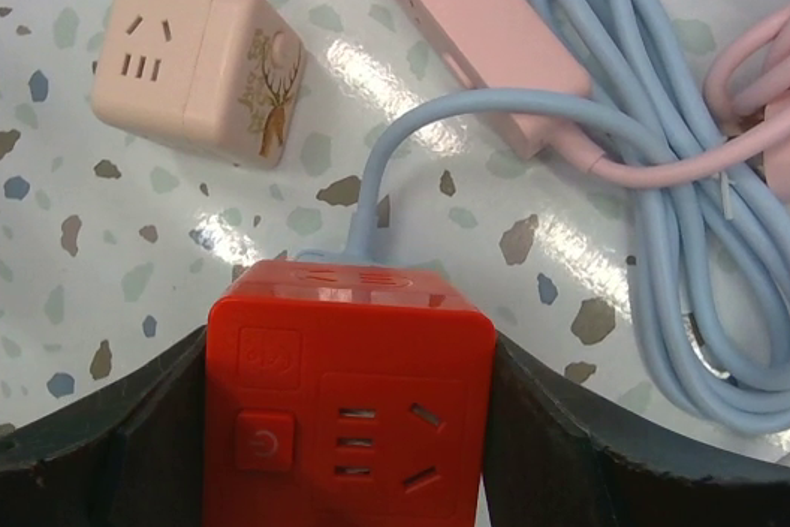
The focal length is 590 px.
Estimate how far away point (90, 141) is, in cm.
27.9
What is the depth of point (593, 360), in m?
0.219
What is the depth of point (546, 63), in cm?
18.5
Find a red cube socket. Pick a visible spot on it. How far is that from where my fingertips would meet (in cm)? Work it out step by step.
Where the fingertips would meet: at (345, 339), depth ~ 14.9 cm
Red cube socket: at (347, 372), depth ~ 11.8 cm
Forward = object depth - fingertip depth = 11.8 - 14.9 = -3.1 cm
Right of the fingertips ~ 0.1 cm
Down from the fingertips ~ 0.3 cm
Distance = sqrt(forward**2 + right**2 + down**2) = sqrt((-3.1)**2 + 0.1**2 + 0.3**2) = 3.1 cm
